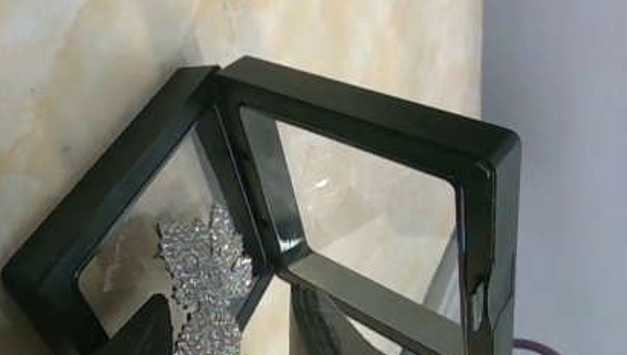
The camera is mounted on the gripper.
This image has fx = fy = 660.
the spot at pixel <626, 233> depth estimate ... 0.60 metres
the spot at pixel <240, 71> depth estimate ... 0.15 metres
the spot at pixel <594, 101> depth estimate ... 0.55 metres
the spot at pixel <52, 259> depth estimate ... 0.11 metres
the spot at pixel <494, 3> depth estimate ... 0.54 metres
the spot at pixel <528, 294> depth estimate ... 0.68 metres
